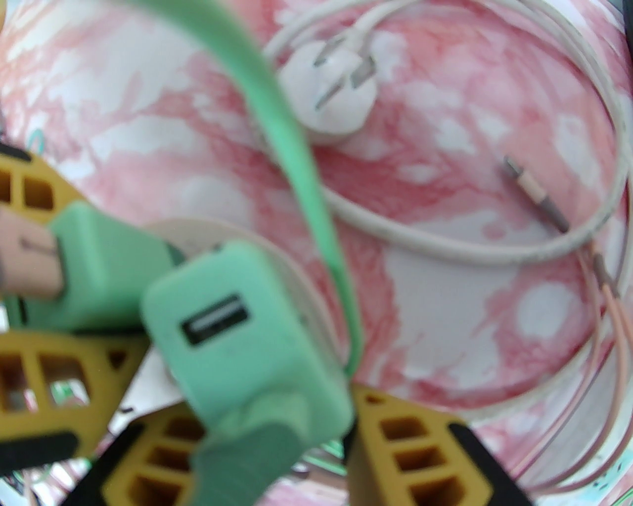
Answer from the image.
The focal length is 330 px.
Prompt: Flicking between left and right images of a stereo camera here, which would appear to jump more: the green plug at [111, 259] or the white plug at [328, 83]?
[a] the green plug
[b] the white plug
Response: [a] the green plug

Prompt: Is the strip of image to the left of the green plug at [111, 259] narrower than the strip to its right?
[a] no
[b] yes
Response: [b] yes

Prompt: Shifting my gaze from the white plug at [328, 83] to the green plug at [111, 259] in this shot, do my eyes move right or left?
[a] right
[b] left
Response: [b] left

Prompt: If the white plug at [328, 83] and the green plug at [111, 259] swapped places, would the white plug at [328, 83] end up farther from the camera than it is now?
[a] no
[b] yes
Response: [a] no

